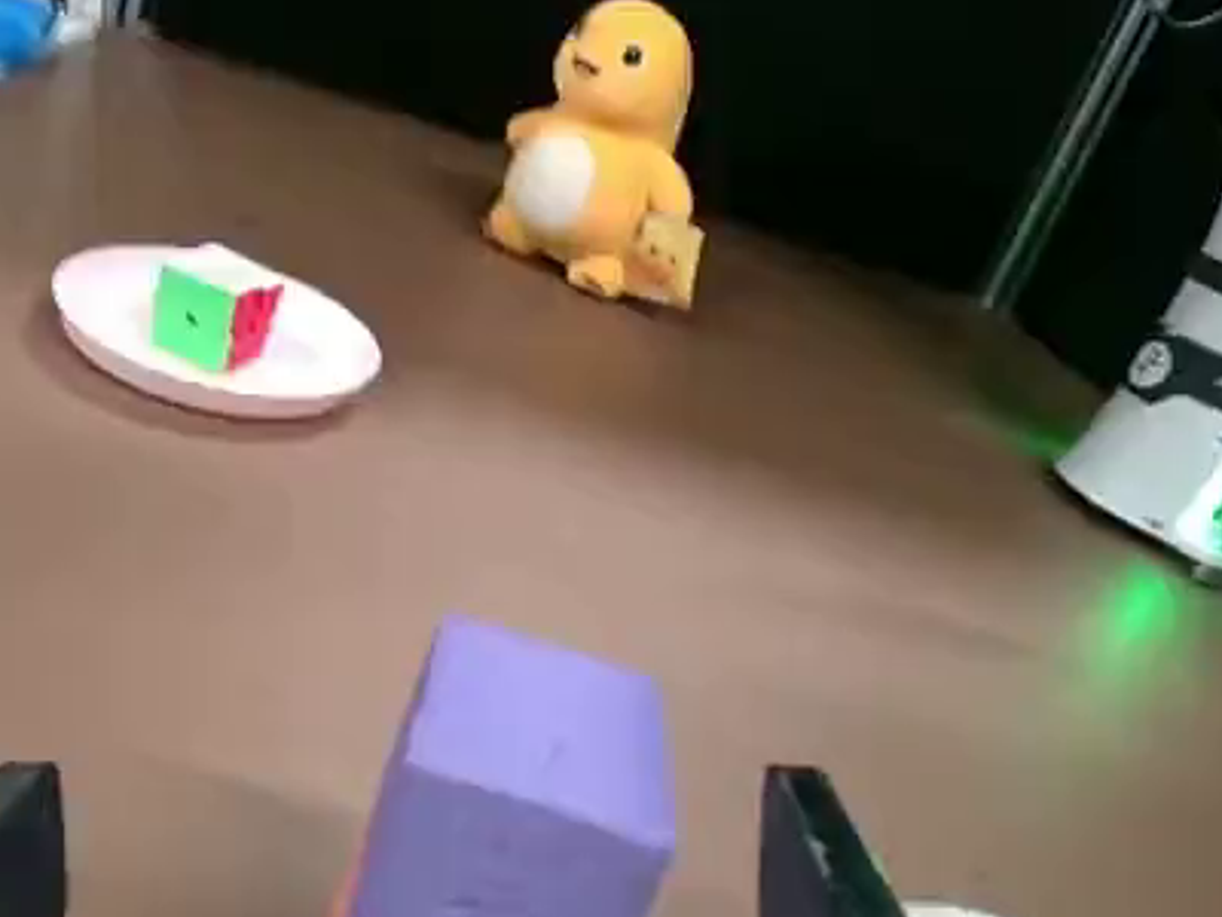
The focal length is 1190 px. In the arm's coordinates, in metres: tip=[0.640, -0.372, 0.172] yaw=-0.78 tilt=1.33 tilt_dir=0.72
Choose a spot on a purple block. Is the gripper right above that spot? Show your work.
Purple block: pixel (523, 823)
Where the gripper would land: below the image
Offset right in the image: about 0.034 m
Offset up in the image: about 0.068 m
Image right, in the arm's axes = (cos(yaw), sin(yaw)) = (cos(-0.78), sin(-0.78)) = (0.711, -0.703)
Image up, in the arm's axes = (-sin(yaw), cos(yaw)) = (0.703, 0.711)
Move = offset right * image right + offset up * image up = 0.034 * (0.711, -0.703) + 0.068 * (0.703, 0.711) = (0.072, 0.024) m
Target = tip + move = (0.640, -0.372) + (0.072, 0.024) = (0.712, -0.348) m
Distance to move = sqrt(0.072^2 + 0.024^2) = 0.076 m
Lined up (within 0.02 m)? 0.076 >= 0.02, so no
